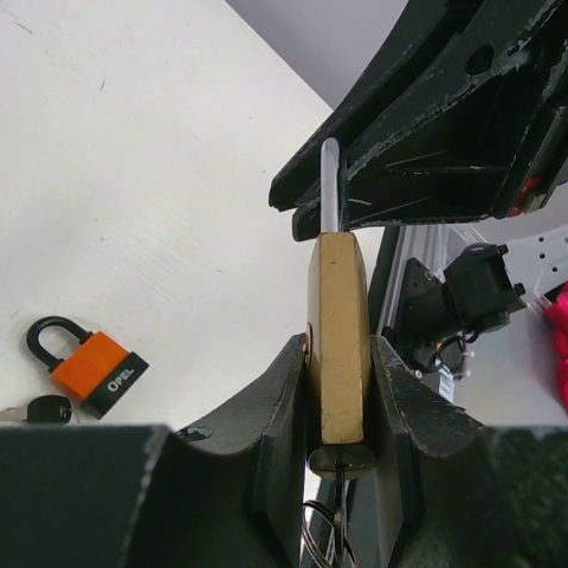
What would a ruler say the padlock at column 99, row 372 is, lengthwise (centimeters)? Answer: 7.2 centimeters
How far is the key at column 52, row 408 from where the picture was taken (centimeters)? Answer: 28.4 centimeters
